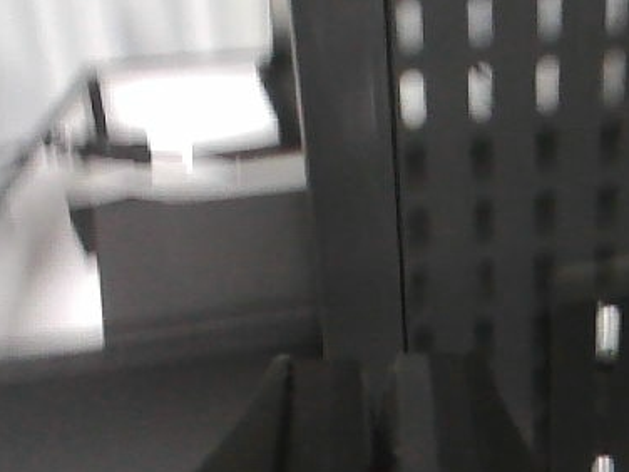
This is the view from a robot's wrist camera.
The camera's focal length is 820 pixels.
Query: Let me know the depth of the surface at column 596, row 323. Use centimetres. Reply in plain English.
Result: The depth of the surface at column 596, row 323 is 21.2 centimetres.
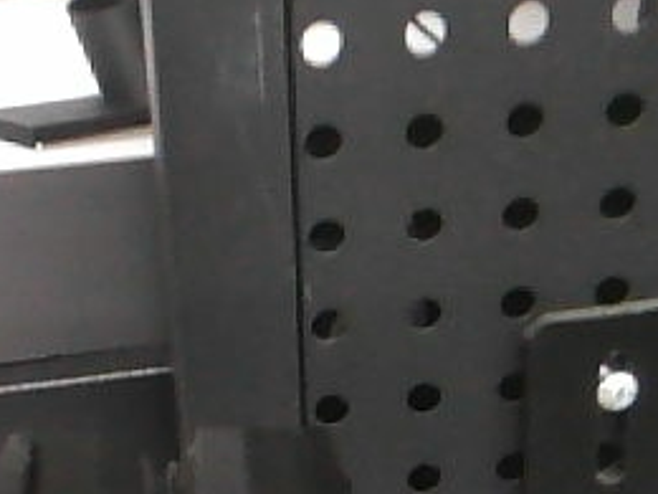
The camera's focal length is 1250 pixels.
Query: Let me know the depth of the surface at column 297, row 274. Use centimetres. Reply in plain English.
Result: The depth of the surface at column 297, row 274 is 20.9 centimetres.
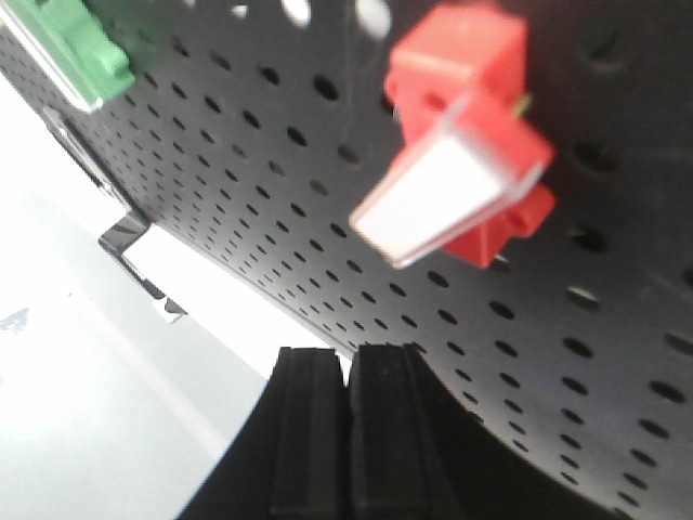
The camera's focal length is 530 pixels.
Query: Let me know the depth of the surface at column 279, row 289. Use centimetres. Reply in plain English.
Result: The depth of the surface at column 279, row 289 is 28.0 centimetres.
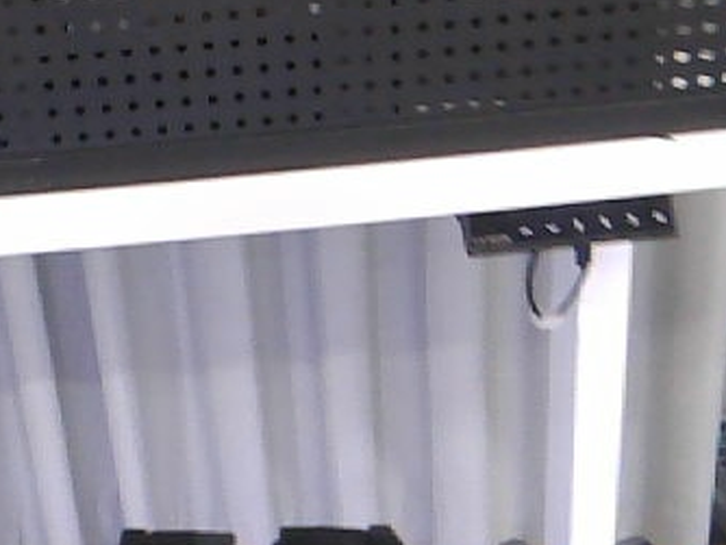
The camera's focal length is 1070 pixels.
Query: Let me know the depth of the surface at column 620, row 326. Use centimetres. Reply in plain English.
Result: The depth of the surface at column 620, row 326 is 99.8 centimetres.
